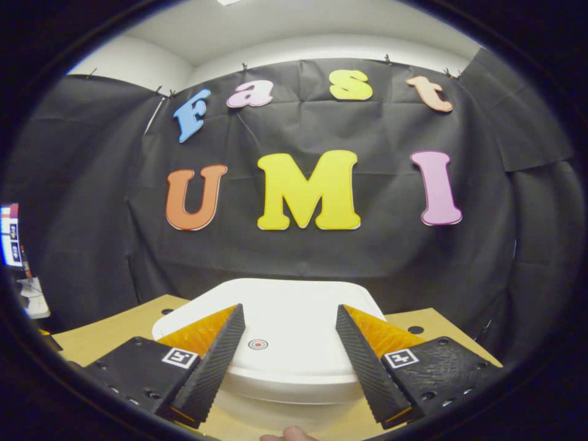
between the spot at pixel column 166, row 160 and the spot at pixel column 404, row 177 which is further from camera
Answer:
the spot at pixel column 166, row 160
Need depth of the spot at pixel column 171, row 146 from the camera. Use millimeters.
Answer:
784 mm
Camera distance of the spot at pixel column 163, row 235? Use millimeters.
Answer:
734 mm
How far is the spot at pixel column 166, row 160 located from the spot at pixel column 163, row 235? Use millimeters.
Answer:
419 mm
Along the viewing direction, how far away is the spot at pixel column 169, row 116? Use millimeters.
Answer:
808 mm
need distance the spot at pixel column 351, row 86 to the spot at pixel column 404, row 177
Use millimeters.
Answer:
533 mm
